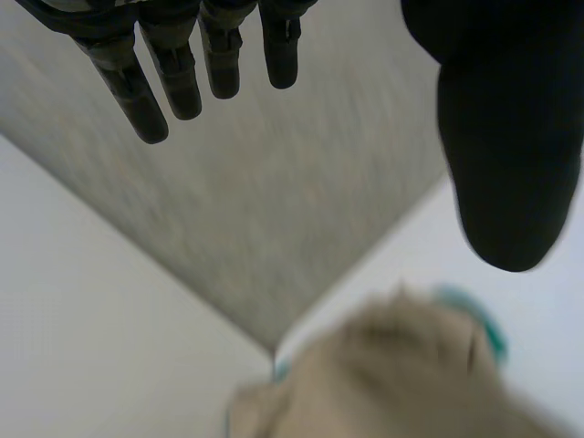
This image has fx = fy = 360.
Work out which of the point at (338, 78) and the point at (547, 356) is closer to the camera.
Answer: point at (547, 356)
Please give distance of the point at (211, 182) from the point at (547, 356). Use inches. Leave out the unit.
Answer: 18.8
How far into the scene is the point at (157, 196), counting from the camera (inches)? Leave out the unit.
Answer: 22.3
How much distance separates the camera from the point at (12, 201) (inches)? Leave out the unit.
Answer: 19.8
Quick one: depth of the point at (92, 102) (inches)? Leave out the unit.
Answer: 21.0
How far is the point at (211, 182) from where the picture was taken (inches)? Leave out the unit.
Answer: 22.5
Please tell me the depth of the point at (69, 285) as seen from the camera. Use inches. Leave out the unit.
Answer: 19.7
